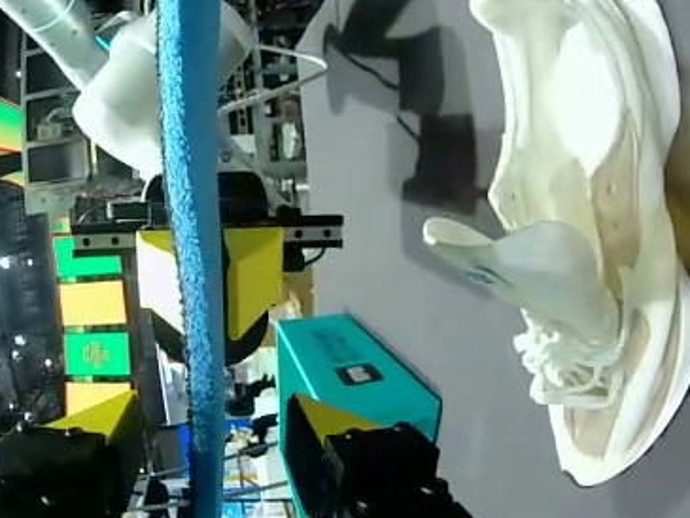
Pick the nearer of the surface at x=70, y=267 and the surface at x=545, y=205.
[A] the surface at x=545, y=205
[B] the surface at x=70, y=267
[A] the surface at x=545, y=205
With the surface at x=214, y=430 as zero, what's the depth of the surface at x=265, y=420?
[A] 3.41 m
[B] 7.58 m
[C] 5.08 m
[C] 5.08 m
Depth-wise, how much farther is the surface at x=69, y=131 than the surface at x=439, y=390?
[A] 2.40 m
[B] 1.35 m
[B] 1.35 m
